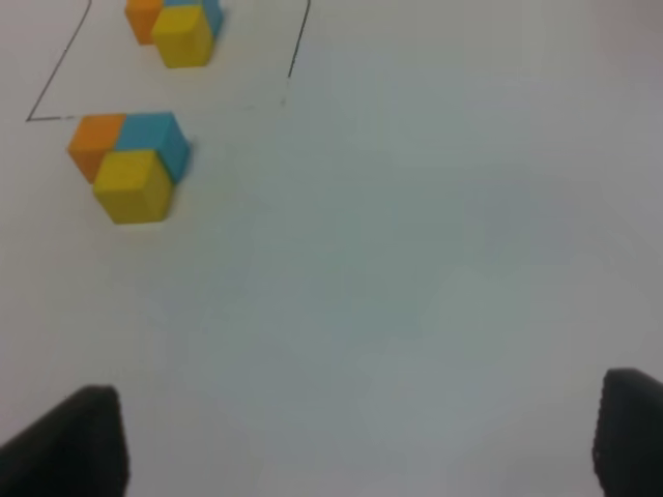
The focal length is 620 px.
**Question:** In this picture, how far from the camera is the surface at 246,82 in millimetres?
**Answer:** 569 mm

**Question:** the depth at the surface at 605,364 in millimetres?
**Answer:** 357 mm

**Question:** What's the depth to the surface at 569,230 in millimetres?
**Answer:** 416 mm

**Question:** Camera-to-surface at 73,443 range in millimetres?
**Answer:** 99 mm

**Question:** Please compare the surface at 133,151 and the surface at 527,23 and say which is nearer to the camera.
**Answer:** the surface at 133,151

**Question:** Estimate the distance between the camera and the surface at 251,35. Measure in millimetres.
**Answer:** 611 mm

